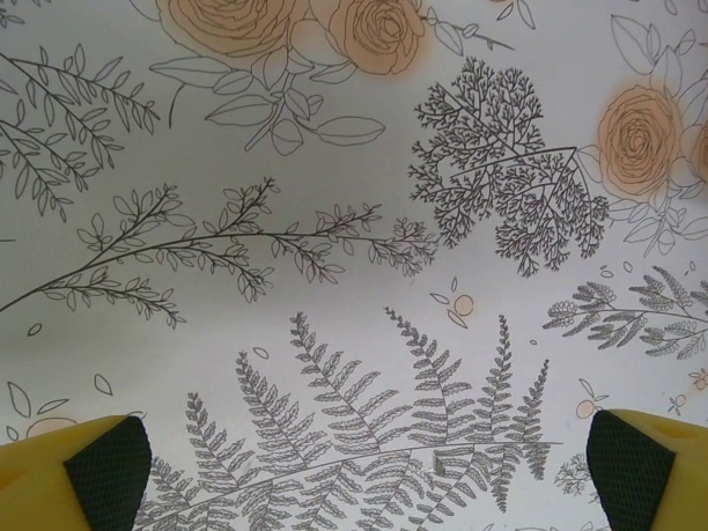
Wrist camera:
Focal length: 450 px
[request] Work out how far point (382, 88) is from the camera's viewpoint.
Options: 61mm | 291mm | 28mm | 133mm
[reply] 133mm
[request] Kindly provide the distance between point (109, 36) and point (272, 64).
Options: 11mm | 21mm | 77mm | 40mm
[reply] 40mm
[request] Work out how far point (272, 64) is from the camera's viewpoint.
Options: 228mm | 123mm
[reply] 123mm
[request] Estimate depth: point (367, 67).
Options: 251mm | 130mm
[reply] 130mm
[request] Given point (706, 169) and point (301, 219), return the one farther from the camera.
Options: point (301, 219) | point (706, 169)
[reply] point (706, 169)
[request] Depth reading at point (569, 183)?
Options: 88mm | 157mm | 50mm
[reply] 157mm
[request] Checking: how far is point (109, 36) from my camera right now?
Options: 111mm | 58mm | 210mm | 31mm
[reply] 111mm
